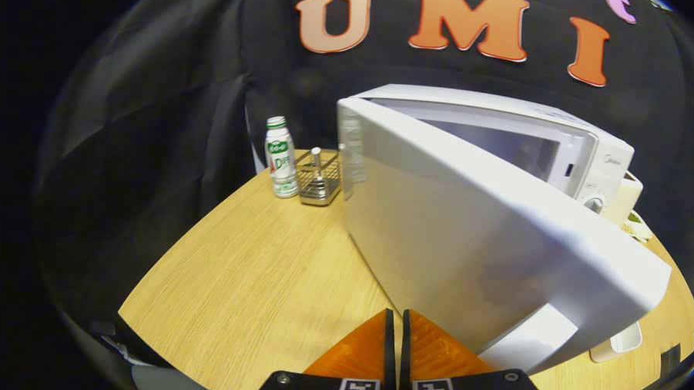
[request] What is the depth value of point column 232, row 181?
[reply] Roughly 943 mm from the viewpoint.
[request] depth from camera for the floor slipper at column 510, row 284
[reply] I don't see the floor slipper anywhere in the frame.
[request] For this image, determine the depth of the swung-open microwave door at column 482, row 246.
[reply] It's roughly 114 mm from the lens.
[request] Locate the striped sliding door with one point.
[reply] I'd need a view that shows the striped sliding door, and this one doesn't.
